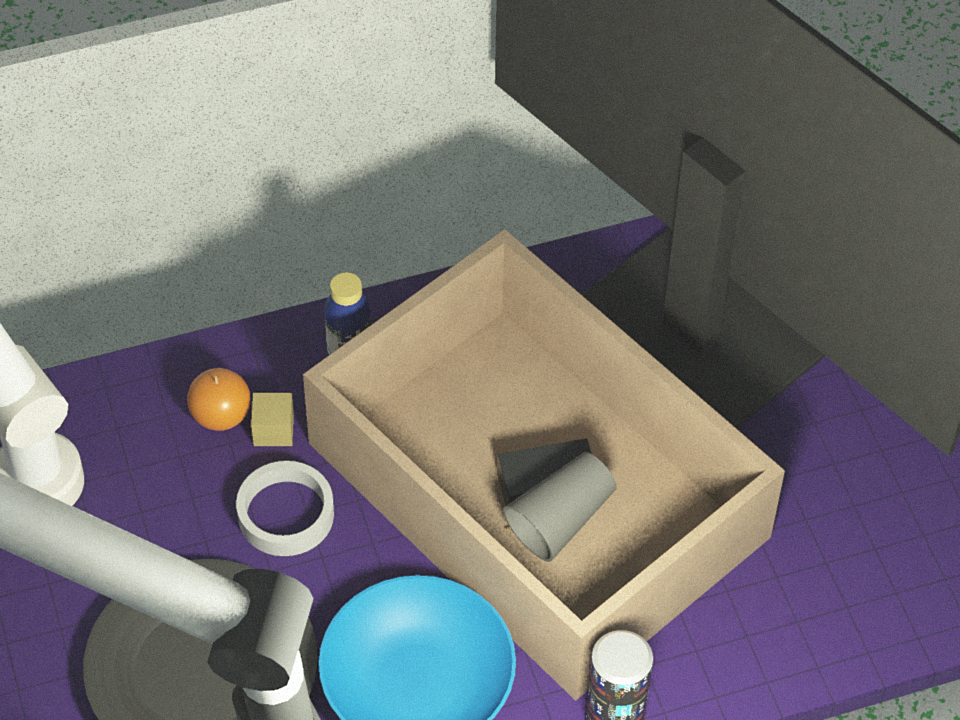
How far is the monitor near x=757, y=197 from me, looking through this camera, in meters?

2.25 m.

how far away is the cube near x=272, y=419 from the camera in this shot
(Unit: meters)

2.37 m.

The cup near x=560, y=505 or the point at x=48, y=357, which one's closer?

The cup near x=560, y=505.

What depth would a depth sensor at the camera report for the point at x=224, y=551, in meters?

2.33 m.

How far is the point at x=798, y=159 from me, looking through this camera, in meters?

2.17 m.

